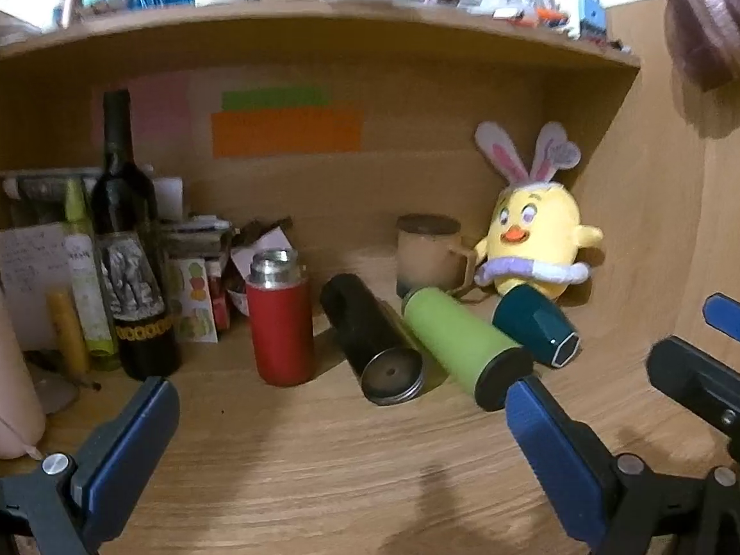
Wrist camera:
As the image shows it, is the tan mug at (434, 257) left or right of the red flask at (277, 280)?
Right
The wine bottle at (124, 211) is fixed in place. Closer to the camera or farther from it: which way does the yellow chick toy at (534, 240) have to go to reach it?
Closer
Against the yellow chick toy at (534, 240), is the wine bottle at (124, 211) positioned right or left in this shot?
Left
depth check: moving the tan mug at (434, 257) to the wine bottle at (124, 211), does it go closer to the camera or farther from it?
Closer
